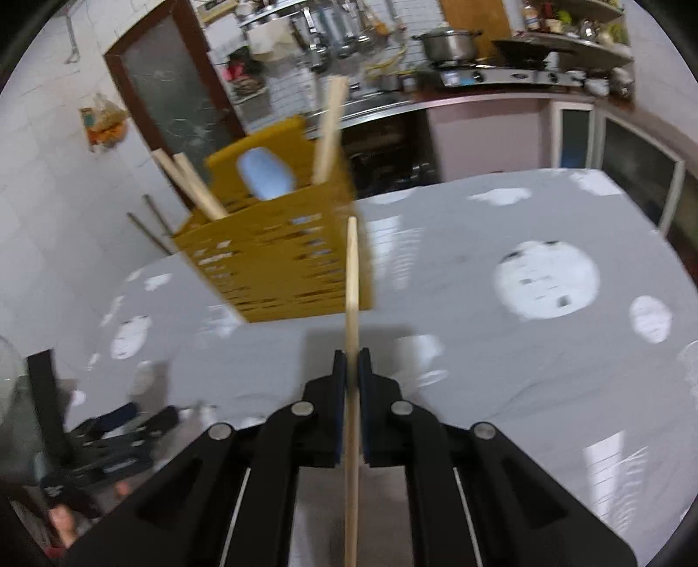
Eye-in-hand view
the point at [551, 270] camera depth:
20 cm.
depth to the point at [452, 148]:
89 cm.
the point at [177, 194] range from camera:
143 cm.
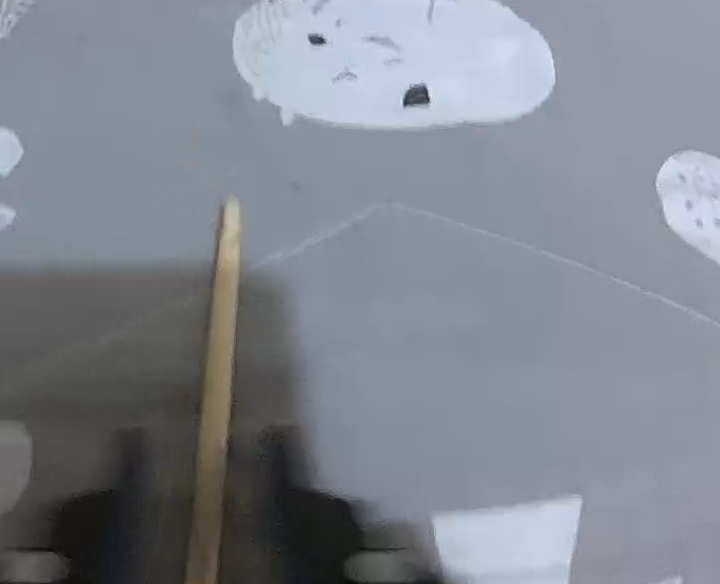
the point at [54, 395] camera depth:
14 cm.
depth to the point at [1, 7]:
21 cm.
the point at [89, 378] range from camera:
14 cm.
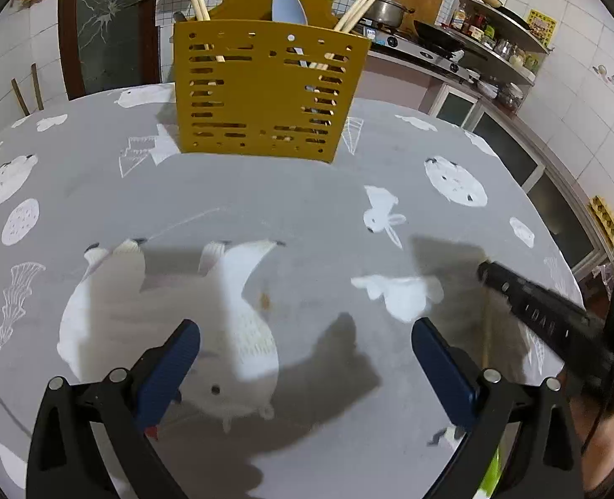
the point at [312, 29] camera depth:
14 cm.
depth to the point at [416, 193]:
25 cm.
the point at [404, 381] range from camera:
14 cm.
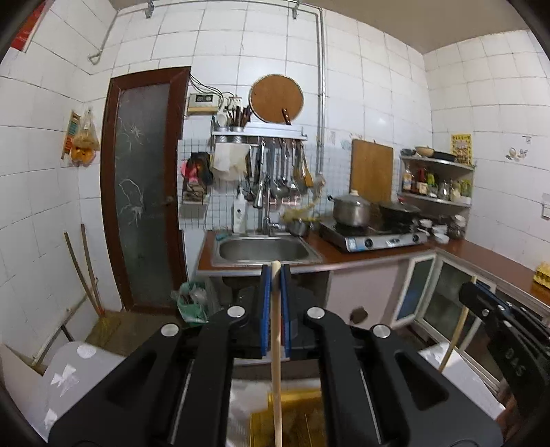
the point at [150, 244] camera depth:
133 cm.
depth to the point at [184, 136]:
120 cm.
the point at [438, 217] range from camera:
159 cm.
